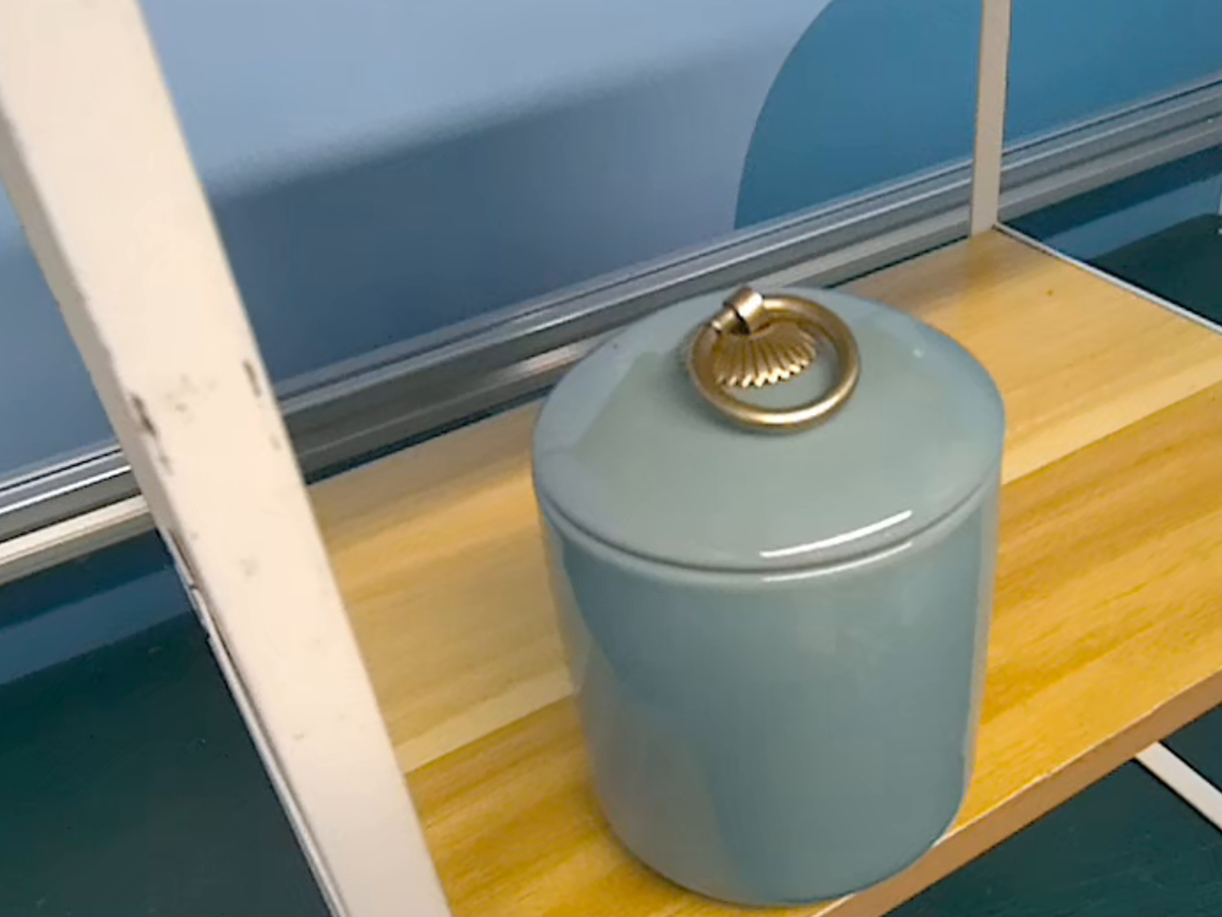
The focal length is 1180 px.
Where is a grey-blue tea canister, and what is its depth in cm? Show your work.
Location: (776, 440)
Edges: (737, 901), (778, 293)
Size in pixels = √((778 − 737)² + (901 − 293)²) = 609 px
True size ≈ 9.3 cm
Distance from the camera = focal length × true size / size in pixels = 1180 × 9.3 / 609 = 18.0 cm
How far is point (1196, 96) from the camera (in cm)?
68.1
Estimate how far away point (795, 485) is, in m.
0.162
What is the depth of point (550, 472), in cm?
17.6
